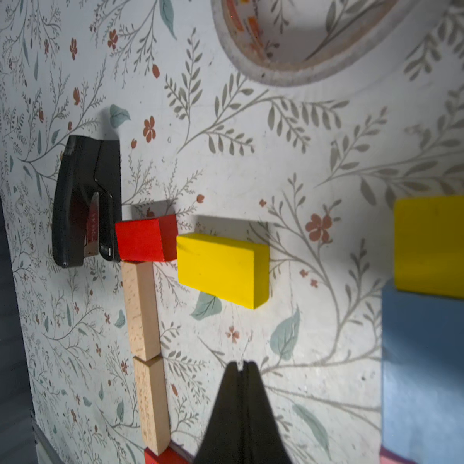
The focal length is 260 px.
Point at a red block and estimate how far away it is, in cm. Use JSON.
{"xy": [146, 237], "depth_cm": 18.5}
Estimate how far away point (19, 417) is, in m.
0.566
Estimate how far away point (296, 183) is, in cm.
12.7
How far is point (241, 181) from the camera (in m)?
0.148
